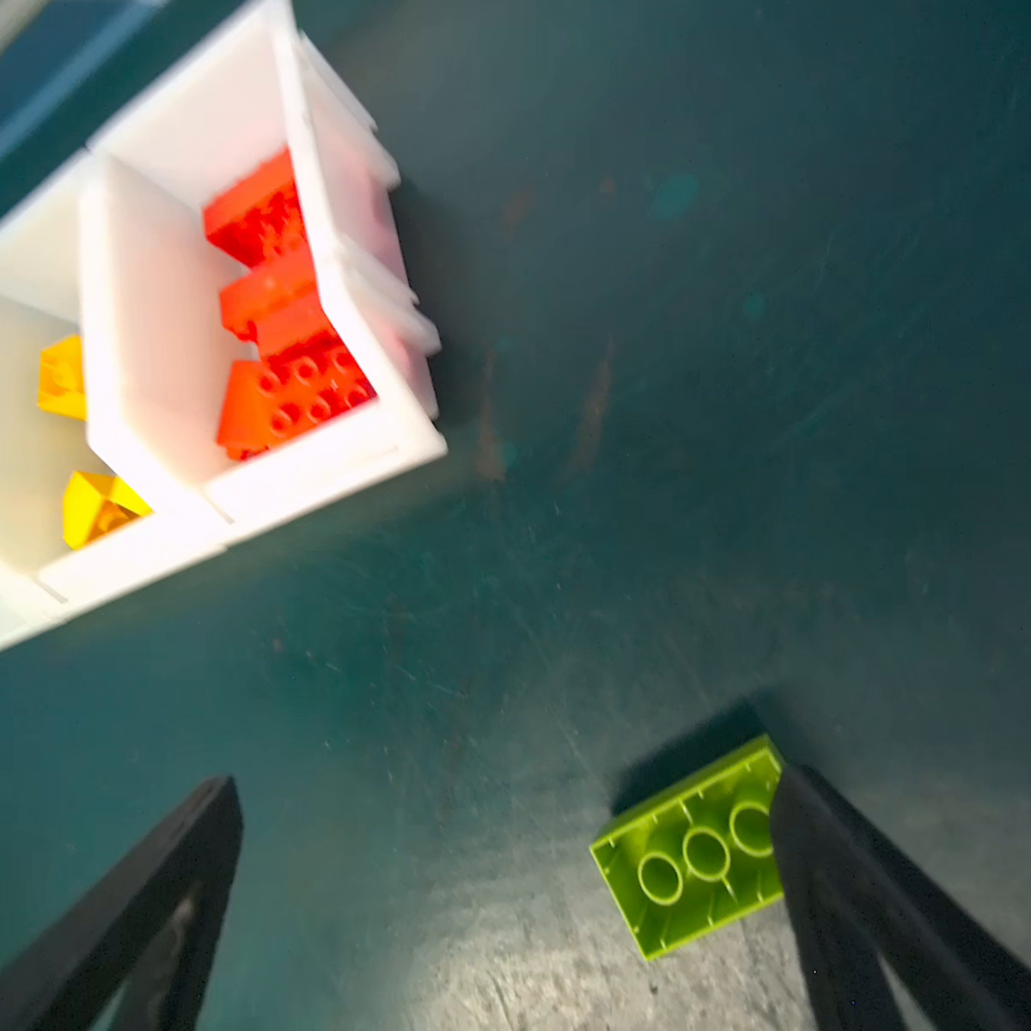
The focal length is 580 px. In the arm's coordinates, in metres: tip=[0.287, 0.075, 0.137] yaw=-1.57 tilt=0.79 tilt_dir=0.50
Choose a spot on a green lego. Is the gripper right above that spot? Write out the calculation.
Green lego: at (683, 857)
Where the gripper would land: (631, 697)
Error right in the image ≈ 0.017 m
Error up in the image ≈ -0.040 m
Image right, in the arm's axes = (cos(yaw), sin(yaw)) = (cos(-1.57), sin(-1.57)) = (0.001, -1.000)
Image up, in the arm's axes = (-sin(yaw), cos(yaw)) = (1.000, 0.001)
Move = error right × image right + error up × image up = 0.017 × (0.001, -1.000) + (-0.040) × (1.000, 0.001) = (-0.040, -0.017) m
New position = tip + move = (0.287, 0.075) + (-0.040, -0.017) = (0.247, 0.058) m
Length of the move = √((-0.040)² + (-0.017)²) = 0.043 m
Lined up (within 0.02 m)? 0.043 ≥ 0.02, so no
